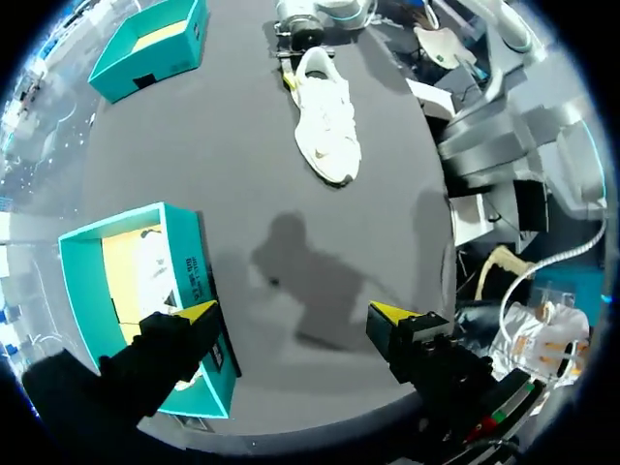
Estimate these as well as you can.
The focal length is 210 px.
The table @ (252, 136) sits 380mm from the camera.
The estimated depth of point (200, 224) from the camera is 360mm.
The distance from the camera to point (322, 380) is 397mm.
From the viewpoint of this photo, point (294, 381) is 386mm away.
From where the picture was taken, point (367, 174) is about 419mm away.
